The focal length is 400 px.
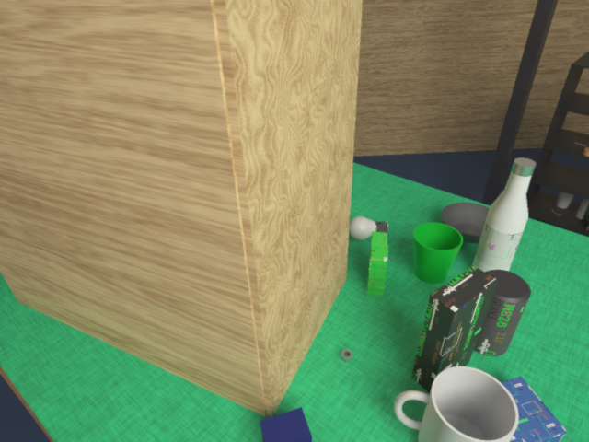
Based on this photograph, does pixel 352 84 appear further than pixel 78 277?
No

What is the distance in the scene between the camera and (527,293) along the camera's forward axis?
54.8 cm

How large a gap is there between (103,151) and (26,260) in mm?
341

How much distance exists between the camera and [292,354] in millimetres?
559

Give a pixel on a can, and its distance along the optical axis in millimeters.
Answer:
[502, 313], 553 millimeters

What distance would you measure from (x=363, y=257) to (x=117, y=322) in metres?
0.456

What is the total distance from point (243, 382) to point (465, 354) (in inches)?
12.23

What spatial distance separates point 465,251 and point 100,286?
659 mm

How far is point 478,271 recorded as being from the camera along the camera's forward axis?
0.517 metres

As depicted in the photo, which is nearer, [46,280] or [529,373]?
[529,373]

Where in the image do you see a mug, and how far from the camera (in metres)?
(463, 408), 0.519 metres

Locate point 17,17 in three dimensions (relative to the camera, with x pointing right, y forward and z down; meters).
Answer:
(-0.235, 0.344, -0.173)

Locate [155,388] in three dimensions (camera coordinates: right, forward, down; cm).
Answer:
(-20.1, 58.3, 24.1)

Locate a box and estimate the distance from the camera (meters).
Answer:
[453, 324], 0.481 meters

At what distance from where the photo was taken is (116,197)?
0.422 metres

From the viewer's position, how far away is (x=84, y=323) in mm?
649

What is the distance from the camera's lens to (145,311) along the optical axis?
1.746 ft

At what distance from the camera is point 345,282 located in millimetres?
749

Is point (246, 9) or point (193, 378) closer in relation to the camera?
point (246, 9)

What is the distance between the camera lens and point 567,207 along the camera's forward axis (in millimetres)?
2180
